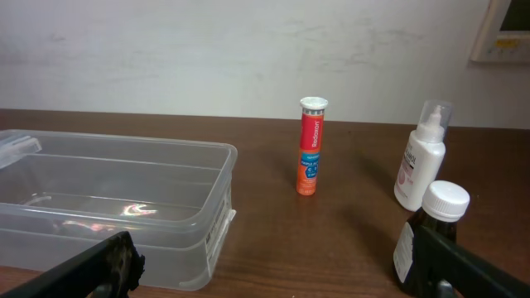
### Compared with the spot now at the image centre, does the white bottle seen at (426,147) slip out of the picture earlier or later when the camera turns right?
later

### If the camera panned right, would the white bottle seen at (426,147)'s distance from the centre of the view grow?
no

